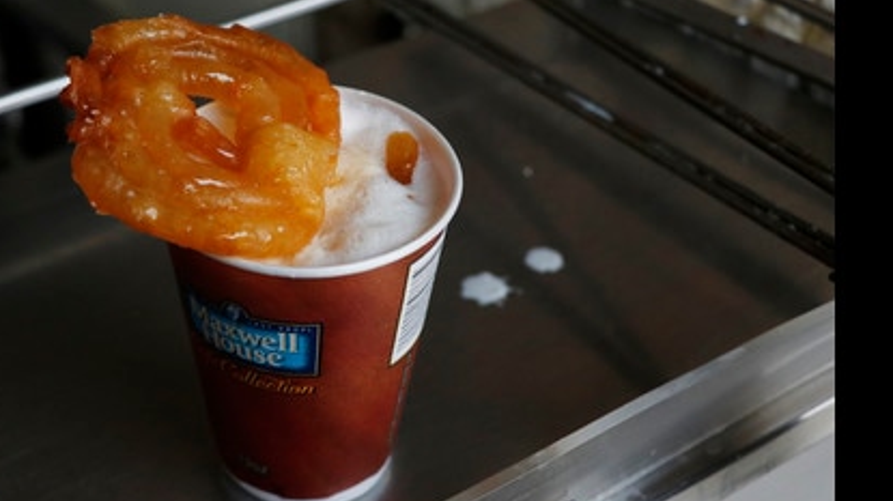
The physical width of the fried sweet spiral comes out to 7.0 cm.
The physical width of the paper cup at 315,351 comes out to 6.7 cm.
In real life, the paper cup at 315,351 is about 10.7 cm long.
